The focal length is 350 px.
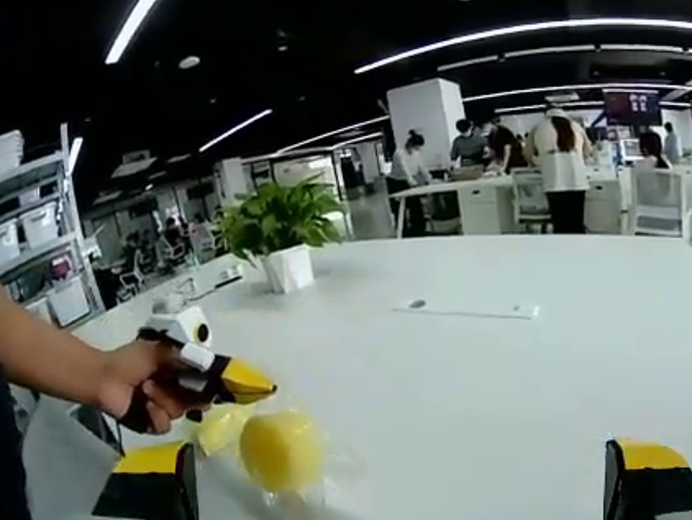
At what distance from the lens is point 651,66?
3.603 meters

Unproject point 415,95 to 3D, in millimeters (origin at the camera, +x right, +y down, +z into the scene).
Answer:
(1110, -2897, 5489)

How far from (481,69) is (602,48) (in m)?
2.403

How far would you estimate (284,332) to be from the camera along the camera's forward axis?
73.5cm

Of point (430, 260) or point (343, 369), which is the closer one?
point (343, 369)

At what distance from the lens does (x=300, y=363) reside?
0.584 metres

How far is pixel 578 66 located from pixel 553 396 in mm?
6782

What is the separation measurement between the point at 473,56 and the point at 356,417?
5.546 meters

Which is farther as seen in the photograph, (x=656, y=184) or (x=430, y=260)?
(x=656, y=184)

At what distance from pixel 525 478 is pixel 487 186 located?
121.92 inches

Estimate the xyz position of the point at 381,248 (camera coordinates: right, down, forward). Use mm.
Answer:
(129, -43, 1268)

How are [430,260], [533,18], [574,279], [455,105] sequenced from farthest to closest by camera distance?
[455,105]
[533,18]
[430,260]
[574,279]

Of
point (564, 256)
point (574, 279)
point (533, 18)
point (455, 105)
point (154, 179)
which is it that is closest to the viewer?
point (574, 279)

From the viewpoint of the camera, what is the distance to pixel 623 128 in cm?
228.7

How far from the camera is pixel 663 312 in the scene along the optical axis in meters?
0.402

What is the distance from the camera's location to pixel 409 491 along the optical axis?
0.276 m

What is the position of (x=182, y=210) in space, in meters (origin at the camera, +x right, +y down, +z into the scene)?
(-3.328, -1.044, 6.434)

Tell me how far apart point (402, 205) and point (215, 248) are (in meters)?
3.843

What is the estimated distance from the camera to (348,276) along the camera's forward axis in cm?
102.1

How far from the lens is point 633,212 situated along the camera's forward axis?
1.839 meters

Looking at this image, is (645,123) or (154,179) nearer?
(645,123)

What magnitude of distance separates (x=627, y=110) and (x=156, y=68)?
4.603 metres

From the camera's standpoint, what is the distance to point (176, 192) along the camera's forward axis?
635.5 centimetres
